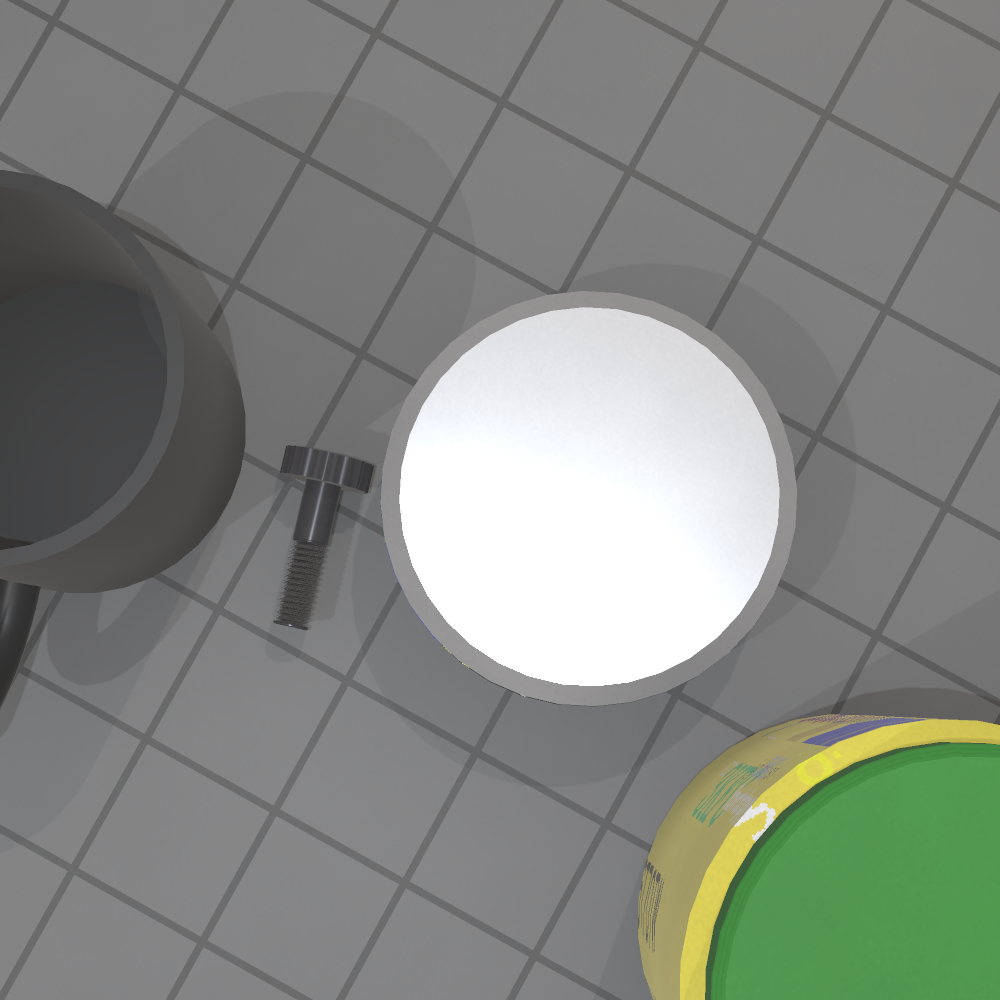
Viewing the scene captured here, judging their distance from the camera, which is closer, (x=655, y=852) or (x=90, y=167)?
(x=655, y=852)

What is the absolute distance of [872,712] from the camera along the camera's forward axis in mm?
529

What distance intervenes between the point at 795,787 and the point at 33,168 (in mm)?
239

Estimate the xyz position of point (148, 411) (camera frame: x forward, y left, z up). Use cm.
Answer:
(53.0, 7.6, 1.9)

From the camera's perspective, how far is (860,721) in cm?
44.3

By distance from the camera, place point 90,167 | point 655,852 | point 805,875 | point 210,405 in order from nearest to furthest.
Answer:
point 805,875 → point 210,405 → point 655,852 → point 90,167

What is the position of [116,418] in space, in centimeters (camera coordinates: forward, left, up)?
(53.0, 8.3, 1.8)

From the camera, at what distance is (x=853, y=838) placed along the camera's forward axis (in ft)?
1.237

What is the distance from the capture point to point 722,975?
1.234ft

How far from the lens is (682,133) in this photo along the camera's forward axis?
53.9cm

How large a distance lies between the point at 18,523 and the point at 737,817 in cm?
19.6

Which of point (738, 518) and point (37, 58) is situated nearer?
point (738, 518)

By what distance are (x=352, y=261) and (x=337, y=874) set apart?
0.435 feet

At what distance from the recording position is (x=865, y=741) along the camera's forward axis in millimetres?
397

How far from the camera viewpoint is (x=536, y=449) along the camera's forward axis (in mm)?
498

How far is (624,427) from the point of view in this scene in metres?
0.499

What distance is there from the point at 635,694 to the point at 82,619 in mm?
123
